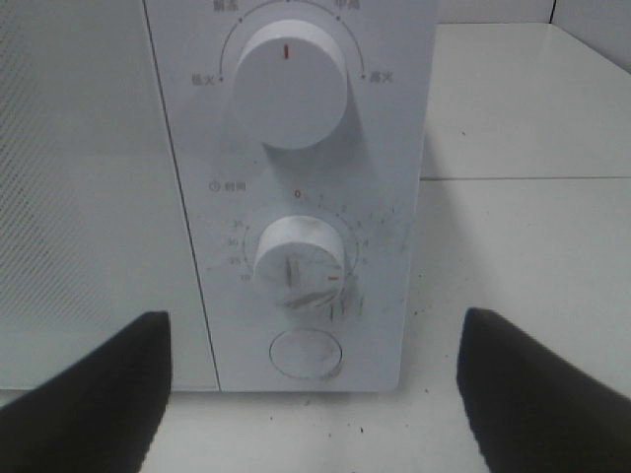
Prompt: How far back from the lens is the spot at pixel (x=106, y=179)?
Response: 19.9 cm

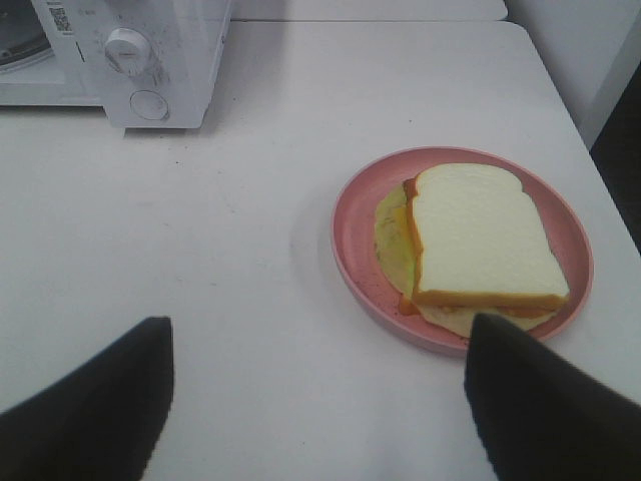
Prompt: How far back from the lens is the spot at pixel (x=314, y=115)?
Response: 55.9 cm

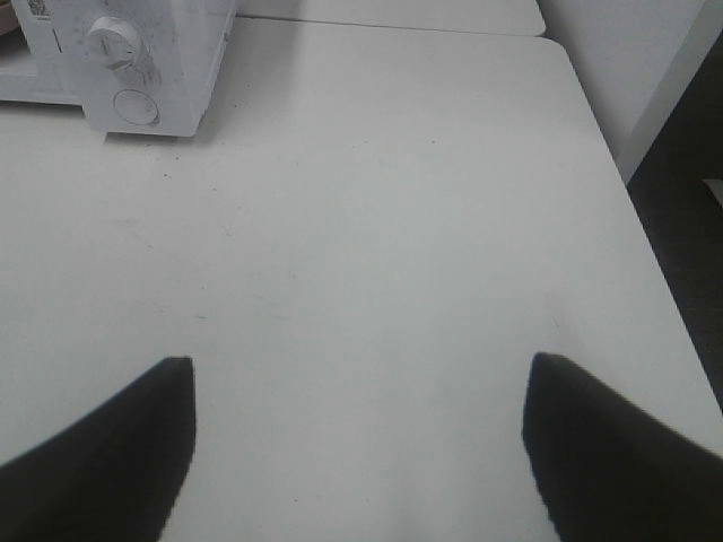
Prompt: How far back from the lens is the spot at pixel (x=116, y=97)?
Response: 47.8 cm

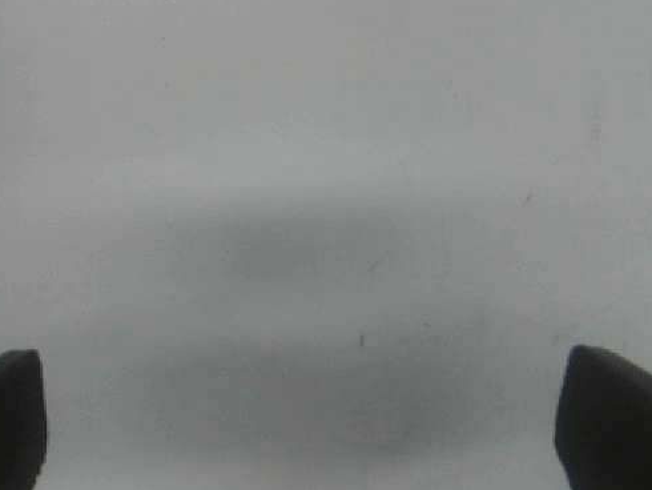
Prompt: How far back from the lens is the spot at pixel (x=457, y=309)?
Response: 25.2 cm

